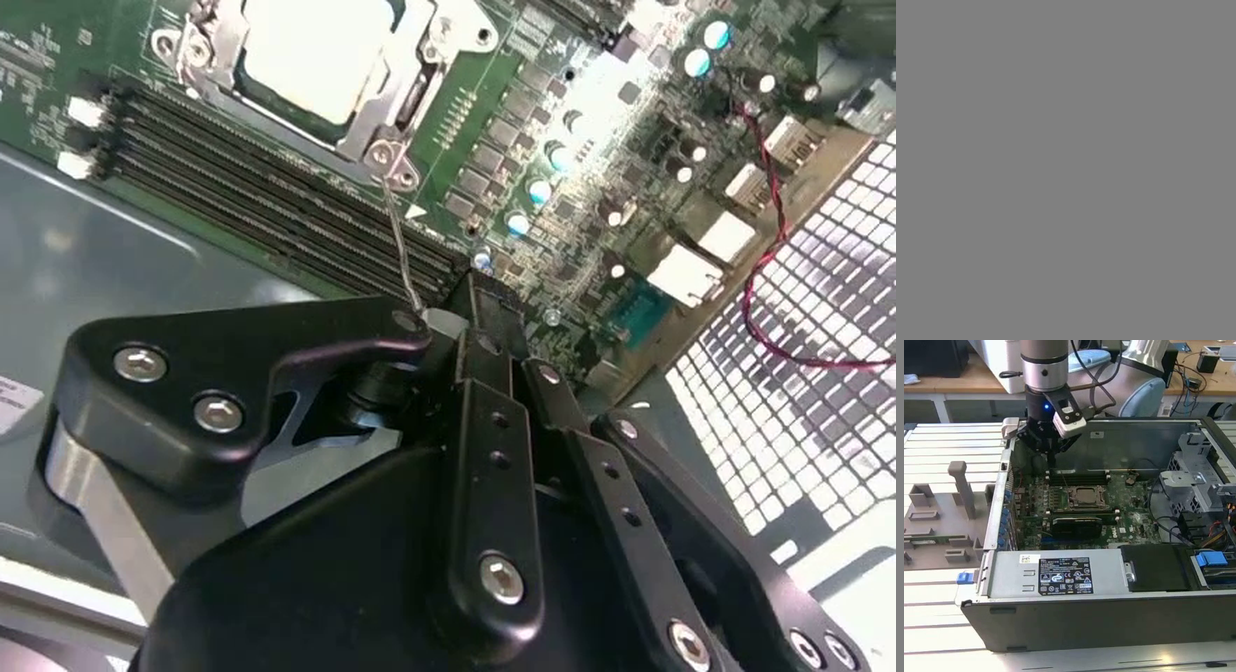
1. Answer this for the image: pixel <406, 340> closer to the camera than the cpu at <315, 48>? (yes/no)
Yes
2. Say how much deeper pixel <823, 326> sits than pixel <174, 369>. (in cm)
It's 8.1 cm deeper.
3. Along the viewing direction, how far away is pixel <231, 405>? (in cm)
7.4 cm.
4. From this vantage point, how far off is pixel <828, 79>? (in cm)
Roughly 18.7 cm from the viewpoint.
